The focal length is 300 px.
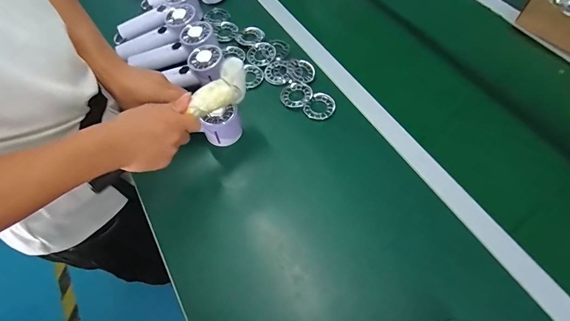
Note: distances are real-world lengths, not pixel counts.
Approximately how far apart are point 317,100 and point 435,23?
71.8 cm

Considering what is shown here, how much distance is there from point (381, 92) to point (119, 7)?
0.99 metres

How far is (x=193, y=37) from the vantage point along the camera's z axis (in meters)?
0.57

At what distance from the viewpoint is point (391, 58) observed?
1046 mm

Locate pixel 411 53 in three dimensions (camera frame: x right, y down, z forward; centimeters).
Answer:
(42.2, -35.9, 101.3)

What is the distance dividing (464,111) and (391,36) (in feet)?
1.13

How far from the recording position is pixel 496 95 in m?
0.92

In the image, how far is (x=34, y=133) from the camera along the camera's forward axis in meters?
0.35

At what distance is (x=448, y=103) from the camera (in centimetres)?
99.2

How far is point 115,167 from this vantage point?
0.35 m

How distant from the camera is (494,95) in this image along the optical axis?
924 mm

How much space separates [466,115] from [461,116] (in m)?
0.01

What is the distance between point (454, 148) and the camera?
3.122 ft

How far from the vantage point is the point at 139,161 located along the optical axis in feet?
1.22

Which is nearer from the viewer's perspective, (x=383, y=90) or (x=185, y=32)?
(x=185, y=32)

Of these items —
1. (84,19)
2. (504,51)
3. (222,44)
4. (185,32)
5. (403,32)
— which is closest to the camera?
(84,19)

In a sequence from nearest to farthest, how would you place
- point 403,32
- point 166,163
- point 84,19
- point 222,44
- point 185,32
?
point 166,163 < point 84,19 < point 185,32 < point 222,44 < point 403,32

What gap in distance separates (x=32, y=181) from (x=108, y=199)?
20.5 centimetres

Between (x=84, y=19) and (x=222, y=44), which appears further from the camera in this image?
(x=222, y=44)

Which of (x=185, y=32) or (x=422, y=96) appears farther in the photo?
(x=422, y=96)

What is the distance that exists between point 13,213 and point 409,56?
107.3cm

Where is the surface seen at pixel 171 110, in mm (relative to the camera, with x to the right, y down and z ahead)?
(-149, -65, 397)

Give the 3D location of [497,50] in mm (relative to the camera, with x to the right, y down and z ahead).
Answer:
(636, -328, 907)
